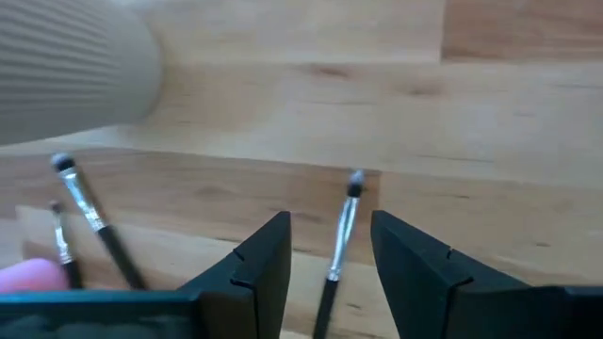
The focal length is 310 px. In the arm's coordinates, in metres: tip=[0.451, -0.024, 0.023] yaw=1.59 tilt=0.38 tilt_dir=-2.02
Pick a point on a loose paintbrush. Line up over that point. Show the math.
Loose paintbrush: pixel (338, 247)
Going straight down, the gripper lands at: (354, 198)
Gap right in the image ~ -0.006 m
Gap up in the image ~ -0.024 m
Image right, in the arm's axes = (cos(yaw), sin(yaw)) = (cos(1.59), sin(1.59)) = (-0.019, 1.000)
Image up, in the arm's axes = (-sin(yaw), cos(yaw)) = (-1.000, -0.019)
Move = gap right * image right + gap up * image up = -0.006 * (-0.019, 1.000) + (-0.024) * (-1.000, -0.019) = (0.024, -0.006) m
Target = tip + move = (0.451, -0.024) + (0.024, -0.006) = (0.475, -0.030) m
Distance to move = sqrt(0.024**2 + (-0.006)**2) = 0.025 m
Lined up already (within 0.02 m)? 0.025 >= 0.02, so no
